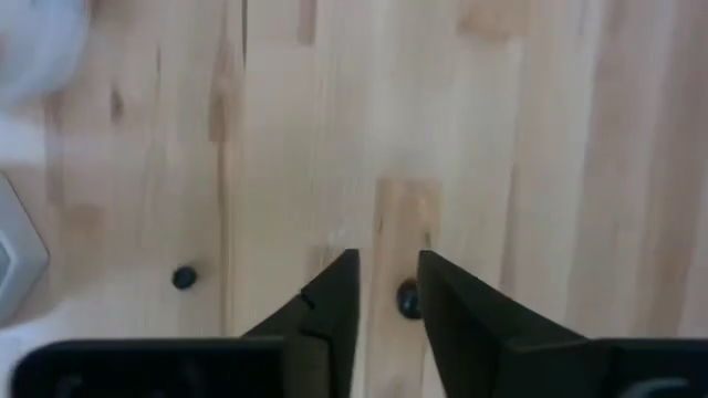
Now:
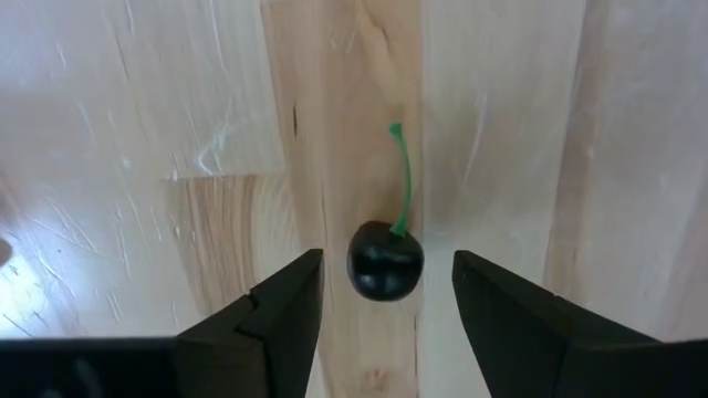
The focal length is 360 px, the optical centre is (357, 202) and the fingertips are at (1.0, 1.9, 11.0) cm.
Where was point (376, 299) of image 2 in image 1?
[409, 317]
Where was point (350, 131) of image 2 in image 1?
[405, 234]
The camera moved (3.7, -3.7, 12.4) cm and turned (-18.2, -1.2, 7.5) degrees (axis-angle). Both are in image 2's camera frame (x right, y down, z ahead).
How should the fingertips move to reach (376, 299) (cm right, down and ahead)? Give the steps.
Match in image 1: (409, 317)
Lens distortion: small
Without the rotation = (409, 317) rotated by (18.2, 1.2, -7.5) degrees = (421, 192)
Shift in y = 192 - 299 = -107 px
Pixels from centre = 192 - 202 = -10 px
Depth = (focal length * move down - pixels from centre * move ahead) / shift = (360 * (-3.7) - (-10) * 12.4) / (-107) = (-1332 - (-124)) / (-107) = -1208 / (-107) = 11.3 cm
Right of the camera = (x - centre x) * depth / focal length = (376 - 357) * 11.3 / 360 = 0.6 cm
Down from the camera = (y - centre y) * depth / focal length = (299 - 202) * 11.3 / 360 = 3.0 cm
From the fingertips = (right, down, depth) - fingertips = (0.6, 3.0, 11.3) - (1.0, 1.9, 11.0) = (-0.4, 1.1, 0.3) cm
If I closed now, would that point be between the fingertips? maybe
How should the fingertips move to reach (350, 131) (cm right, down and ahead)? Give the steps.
Match in image 1: (405, 234)
Lens distortion: small
Without the rotation = (405, 234) rotated by (18.2, 1.2, -7.5) degrees = (410, 111)
Shift in x = 410 - 350 = 60 px
Pixels from centre = 410 - 357 = 53 px
Depth = (focal length * move right - pixels from centre * move ahead) / shift = (360 * 3.7 - 53 * 12.4) / 60 = (1332 - 657.2) / 60 = 674.8 / 60 = 11.2 cm
Right of the camera = (x - centre x) * depth / focal length = (350 - 357) * 11.2 / 360 = -0.2 cm
Down from the camera = (y - centre y) * depth / focal length = (131 - 202) * 11.2 / 360 = -2.2 cm
From the fingertips = (right, down, depth) - fingertips = (-0.2, -2.2, 11.2) - (1.0, 1.9, 11.0) = (-1.2, -4.1, 0.2) cm
If I closed now, would that point be between the fingertips? no
